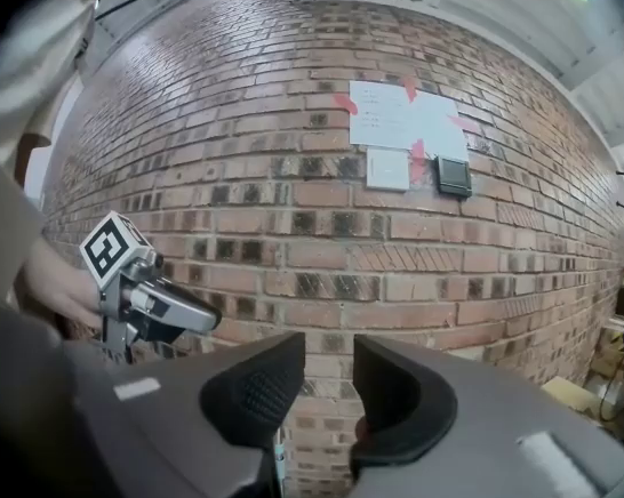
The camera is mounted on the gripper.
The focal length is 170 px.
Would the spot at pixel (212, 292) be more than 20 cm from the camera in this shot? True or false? true
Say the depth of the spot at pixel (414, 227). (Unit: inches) 12.3 in
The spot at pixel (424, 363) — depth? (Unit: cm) 5.8 cm
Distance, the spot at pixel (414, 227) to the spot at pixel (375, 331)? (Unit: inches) 9.0 in
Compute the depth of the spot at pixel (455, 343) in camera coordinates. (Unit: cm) 28.6 cm
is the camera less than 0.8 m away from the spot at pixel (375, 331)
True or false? true
